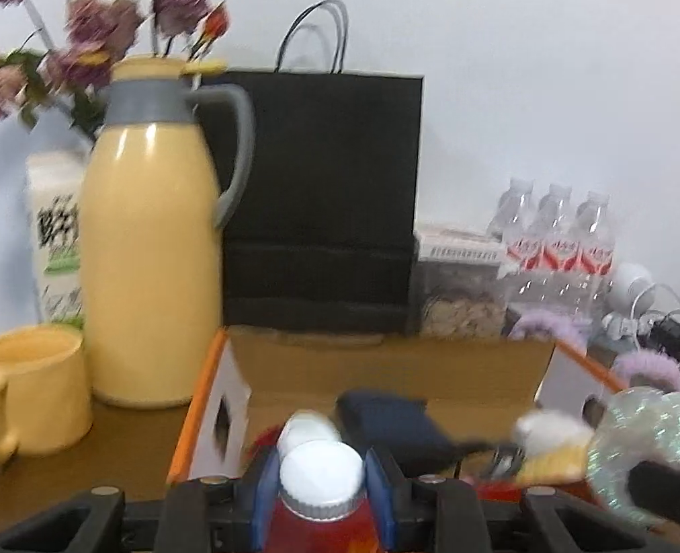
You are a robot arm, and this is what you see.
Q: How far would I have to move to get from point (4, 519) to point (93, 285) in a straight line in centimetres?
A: about 21.4 centimeters
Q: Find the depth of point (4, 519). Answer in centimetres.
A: about 24.6 centimeters
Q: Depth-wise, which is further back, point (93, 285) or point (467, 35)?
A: point (467, 35)
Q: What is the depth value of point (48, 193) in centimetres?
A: about 46.0 centimeters
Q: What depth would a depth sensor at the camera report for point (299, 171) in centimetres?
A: about 54.5 centimeters
